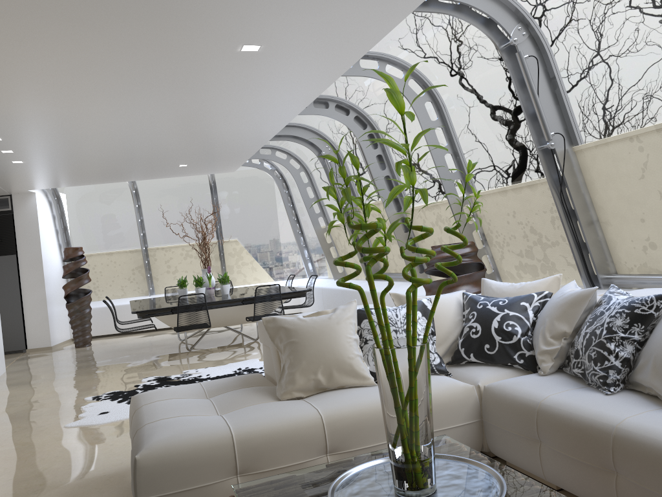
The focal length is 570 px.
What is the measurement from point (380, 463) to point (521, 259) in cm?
404

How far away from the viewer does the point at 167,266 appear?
12039mm

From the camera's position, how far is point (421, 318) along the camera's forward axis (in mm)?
3618

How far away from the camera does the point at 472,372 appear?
3413 millimetres

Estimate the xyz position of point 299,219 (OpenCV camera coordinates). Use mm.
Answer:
(-662, -621, 12099)

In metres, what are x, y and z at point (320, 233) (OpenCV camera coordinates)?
(-0.18, -0.27, 10.54)

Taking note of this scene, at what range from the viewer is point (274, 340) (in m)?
3.51

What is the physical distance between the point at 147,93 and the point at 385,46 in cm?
234

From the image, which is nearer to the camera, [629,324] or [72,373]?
[629,324]

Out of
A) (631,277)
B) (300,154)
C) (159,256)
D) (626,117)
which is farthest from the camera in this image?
(159,256)

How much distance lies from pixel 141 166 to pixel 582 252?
6738 mm

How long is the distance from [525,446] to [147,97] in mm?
4432

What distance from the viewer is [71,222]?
11.6 m

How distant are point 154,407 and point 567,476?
7.32 ft

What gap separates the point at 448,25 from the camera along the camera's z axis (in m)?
5.11

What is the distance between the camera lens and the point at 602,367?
2.75 meters

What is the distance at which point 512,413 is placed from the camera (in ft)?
9.63

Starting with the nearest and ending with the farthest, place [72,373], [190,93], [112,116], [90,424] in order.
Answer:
[90,424]
[190,93]
[112,116]
[72,373]

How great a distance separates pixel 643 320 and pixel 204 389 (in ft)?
8.46

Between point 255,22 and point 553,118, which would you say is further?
point 553,118

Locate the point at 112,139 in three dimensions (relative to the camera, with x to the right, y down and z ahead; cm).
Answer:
(-266, -132, 697)

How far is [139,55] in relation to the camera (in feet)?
14.2

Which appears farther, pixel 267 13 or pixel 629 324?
pixel 267 13
